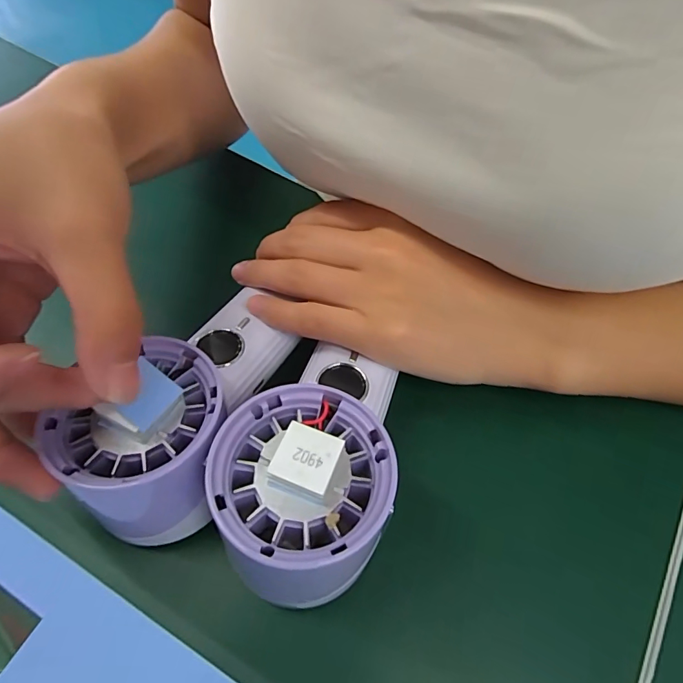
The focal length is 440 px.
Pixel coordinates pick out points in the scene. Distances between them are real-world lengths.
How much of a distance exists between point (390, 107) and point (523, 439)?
196 millimetres

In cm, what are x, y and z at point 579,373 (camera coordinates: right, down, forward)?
(10.6, 1.4, 19.9)

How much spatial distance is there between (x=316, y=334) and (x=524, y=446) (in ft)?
0.473

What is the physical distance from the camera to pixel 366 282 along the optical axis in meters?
0.190

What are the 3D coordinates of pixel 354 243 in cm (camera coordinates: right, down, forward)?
(0.6, -4.4, 19.5)

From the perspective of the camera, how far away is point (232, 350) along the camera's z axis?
0.645 ft

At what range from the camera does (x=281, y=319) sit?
199 mm

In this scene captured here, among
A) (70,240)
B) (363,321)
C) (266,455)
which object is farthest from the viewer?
(363,321)

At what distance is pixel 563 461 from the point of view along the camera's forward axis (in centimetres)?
24.4

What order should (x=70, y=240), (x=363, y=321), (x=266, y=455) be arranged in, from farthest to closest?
(x=363, y=321) > (x=266, y=455) > (x=70, y=240)

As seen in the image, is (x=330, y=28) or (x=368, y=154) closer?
(x=330, y=28)

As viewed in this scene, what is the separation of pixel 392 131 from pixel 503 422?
0.182 meters

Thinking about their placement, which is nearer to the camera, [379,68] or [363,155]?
[379,68]

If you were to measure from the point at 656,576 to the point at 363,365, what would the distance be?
0.154m

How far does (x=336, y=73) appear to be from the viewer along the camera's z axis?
14.9cm

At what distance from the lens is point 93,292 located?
136 millimetres

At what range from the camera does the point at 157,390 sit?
0.158 metres

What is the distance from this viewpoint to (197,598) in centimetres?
18.1

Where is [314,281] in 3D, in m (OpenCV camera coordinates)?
(-0.012, -0.028, 0.199)

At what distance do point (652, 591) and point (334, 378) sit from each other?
0.527ft

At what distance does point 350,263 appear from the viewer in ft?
0.638

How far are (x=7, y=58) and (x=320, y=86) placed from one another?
0.731m
